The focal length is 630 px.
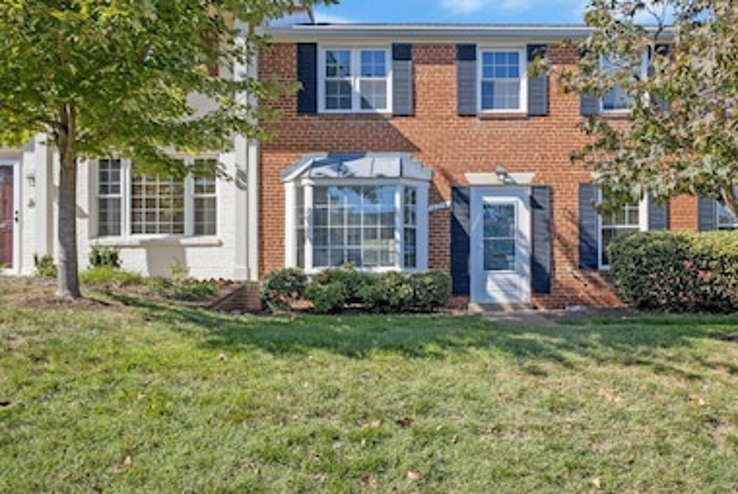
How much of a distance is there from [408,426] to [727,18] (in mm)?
4515

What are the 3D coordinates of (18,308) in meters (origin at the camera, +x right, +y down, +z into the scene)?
(-3.73, 0.69, 7.34)

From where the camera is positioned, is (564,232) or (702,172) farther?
(564,232)

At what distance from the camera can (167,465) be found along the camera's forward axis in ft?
13.6

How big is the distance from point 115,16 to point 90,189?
7.80 m

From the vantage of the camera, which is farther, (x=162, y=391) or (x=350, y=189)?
(x=350, y=189)

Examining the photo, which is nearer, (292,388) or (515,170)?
(292,388)

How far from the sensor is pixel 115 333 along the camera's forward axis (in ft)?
21.3

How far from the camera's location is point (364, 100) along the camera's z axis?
13.2 m

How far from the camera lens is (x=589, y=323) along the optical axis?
8.39 metres

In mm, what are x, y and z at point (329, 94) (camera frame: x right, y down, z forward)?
(-735, -3031, 13312)

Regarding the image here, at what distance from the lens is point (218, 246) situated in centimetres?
1293

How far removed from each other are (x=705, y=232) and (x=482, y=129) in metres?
4.74

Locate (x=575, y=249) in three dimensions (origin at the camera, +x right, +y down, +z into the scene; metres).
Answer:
(4.17, 0.06, 12.38)

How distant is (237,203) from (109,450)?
891 centimetres

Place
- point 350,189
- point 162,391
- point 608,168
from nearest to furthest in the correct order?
point 162,391
point 608,168
point 350,189

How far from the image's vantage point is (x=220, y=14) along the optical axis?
25.6ft

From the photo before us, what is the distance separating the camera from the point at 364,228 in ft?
39.9

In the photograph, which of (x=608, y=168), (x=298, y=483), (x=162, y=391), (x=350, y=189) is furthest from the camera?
(x=350, y=189)

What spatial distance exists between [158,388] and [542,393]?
3056 millimetres

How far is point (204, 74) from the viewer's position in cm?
786

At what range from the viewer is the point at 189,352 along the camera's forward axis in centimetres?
591

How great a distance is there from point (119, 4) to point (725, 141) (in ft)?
17.7
